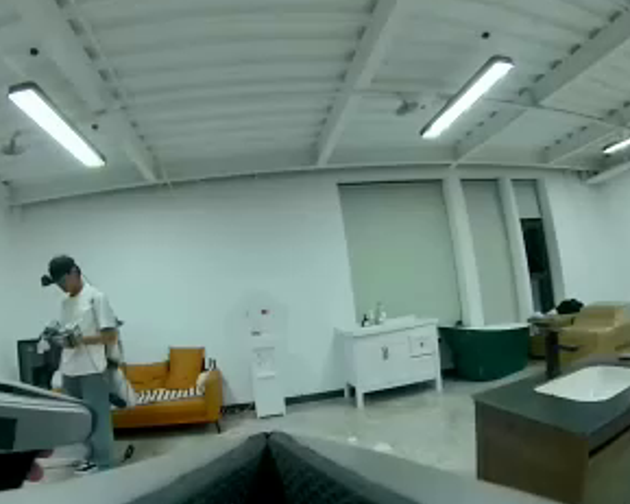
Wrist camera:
The depth of pixel (408, 343) exceeds that of pixel (214, 9) by 5.6 feet.
Looking through the camera, pixel (489, 271) is about 14.5 feet away.
When pixel (127, 291) and pixel (225, 12) are compared by distance to the camera, the closer is pixel (225, 12).
In the comparison between pixel (216, 208) and pixel (162, 134), the closer to the camera is pixel (162, 134).
